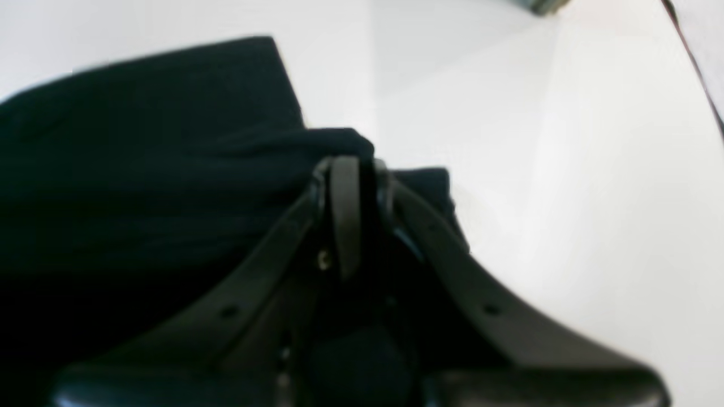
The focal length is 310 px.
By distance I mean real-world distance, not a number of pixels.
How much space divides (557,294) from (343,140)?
15.6 centimetres

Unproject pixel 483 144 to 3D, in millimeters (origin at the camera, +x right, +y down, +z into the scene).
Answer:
(81, -40, 209)

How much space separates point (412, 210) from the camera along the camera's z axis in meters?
0.090

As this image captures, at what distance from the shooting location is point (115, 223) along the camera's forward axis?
0.157 metres

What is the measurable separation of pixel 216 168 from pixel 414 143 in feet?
0.398

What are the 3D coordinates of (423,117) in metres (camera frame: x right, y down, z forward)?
(0.041, -0.059, 0.212)

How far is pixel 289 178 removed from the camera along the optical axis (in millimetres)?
171

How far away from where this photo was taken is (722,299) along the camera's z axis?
0.629ft

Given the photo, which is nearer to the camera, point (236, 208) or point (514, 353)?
point (514, 353)

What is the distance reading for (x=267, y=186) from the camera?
0.551ft

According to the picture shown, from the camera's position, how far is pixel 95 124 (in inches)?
6.69

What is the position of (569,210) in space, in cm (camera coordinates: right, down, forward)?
(13.4, 0.4, 20.0)

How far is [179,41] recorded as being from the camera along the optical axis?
0.701ft

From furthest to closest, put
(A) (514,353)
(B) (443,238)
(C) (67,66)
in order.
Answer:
(C) (67,66) → (B) (443,238) → (A) (514,353)

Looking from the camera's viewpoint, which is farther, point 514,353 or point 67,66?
point 67,66

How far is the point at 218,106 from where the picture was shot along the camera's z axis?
18.1cm

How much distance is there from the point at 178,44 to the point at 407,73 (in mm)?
161

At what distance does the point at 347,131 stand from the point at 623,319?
0.200 metres

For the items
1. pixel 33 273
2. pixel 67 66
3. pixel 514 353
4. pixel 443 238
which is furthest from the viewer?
pixel 67 66

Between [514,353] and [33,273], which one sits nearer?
[514,353]

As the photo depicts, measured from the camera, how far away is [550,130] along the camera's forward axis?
0.218 m

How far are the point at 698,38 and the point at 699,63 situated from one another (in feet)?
0.100

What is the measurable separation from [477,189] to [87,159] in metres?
0.222
